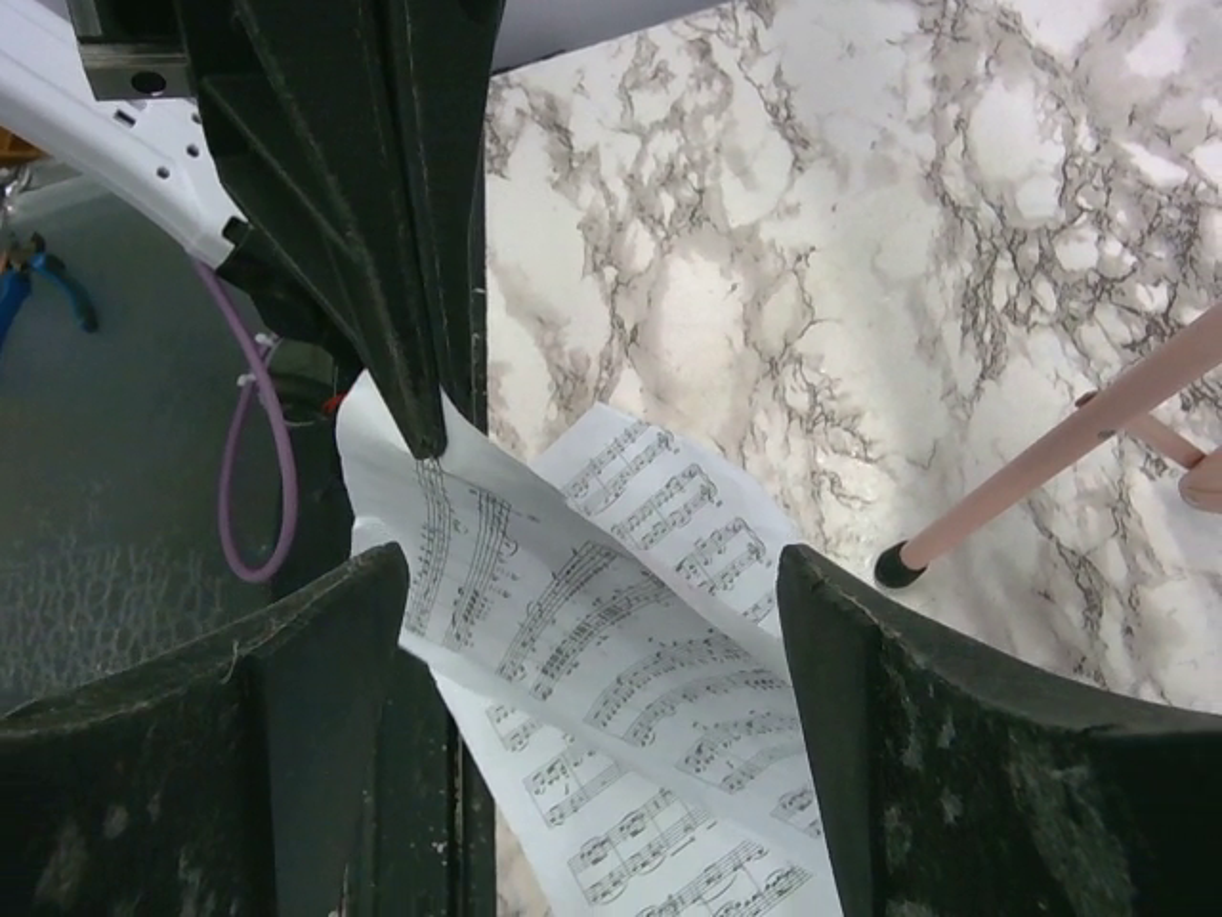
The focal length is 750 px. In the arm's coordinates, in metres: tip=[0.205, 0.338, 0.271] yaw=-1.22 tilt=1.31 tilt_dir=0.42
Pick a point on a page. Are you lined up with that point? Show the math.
Page: at (472, 511)
Spot straight below the gripper: (733, 710)
Offset right in the image ≈ -0.024 m
Offset up in the image ≈ 0.013 m
Image right, in the arm's axes = (cos(yaw), sin(yaw)) = (cos(-1.22), sin(-1.22)) = (0.344, -0.939)
Image up, in the arm's axes = (-sin(yaw), cos(yaw)) = (0.939, 0.344)
Move = offset right × image right + offset up × image up = -0.024 × (0.344, -0.939) + 0.013 × (0.939, 0.344) = (0.004, 0.027) m
Target = tip + move = (0.205, 0.338) + (0.004, 0.027) = (0.209, 0.365) m
Length of the move = √(0.004² + 0.027²) = 0.027 m
Lined up (within 0.02 m)? 0.027 ≥ 0.02, so no
